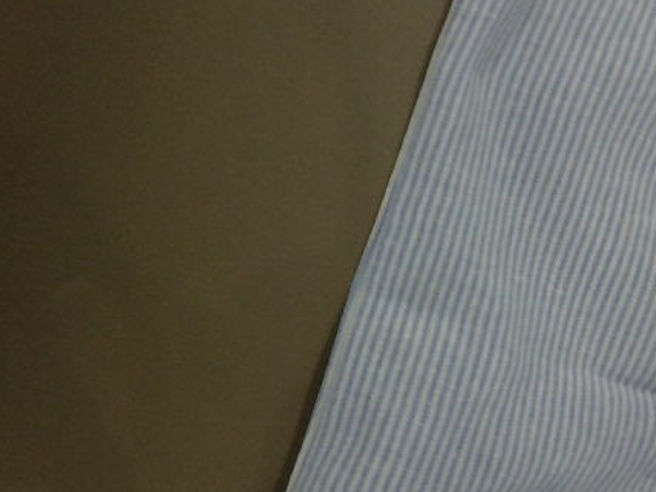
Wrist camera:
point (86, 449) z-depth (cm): 16
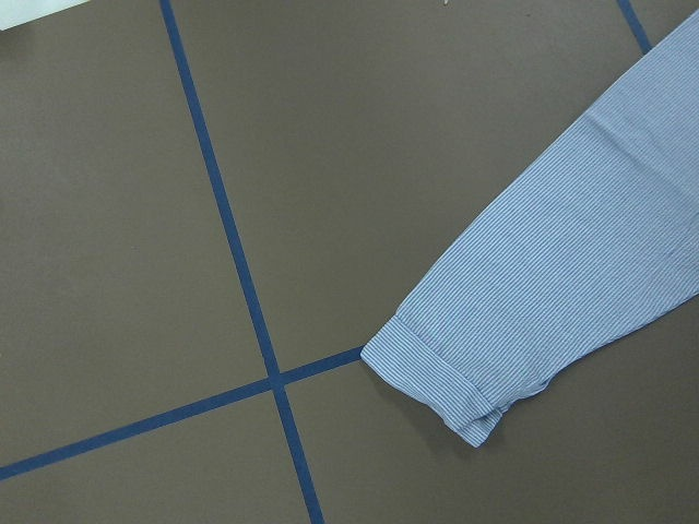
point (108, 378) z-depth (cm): 42
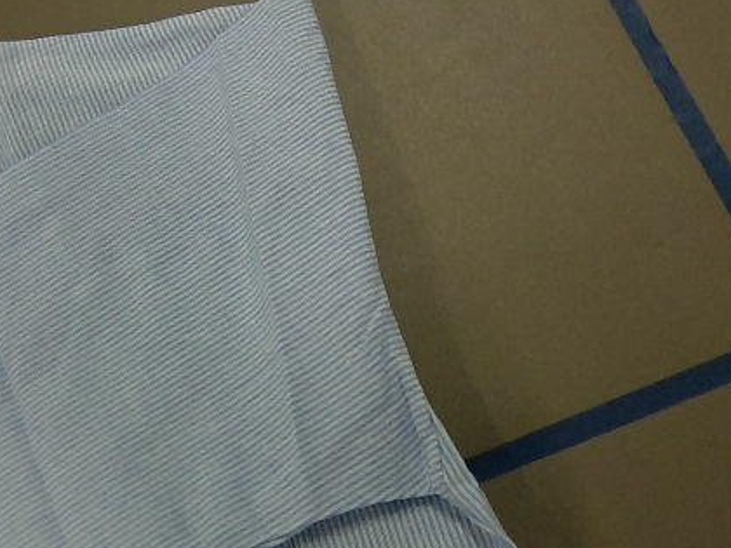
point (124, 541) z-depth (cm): 30
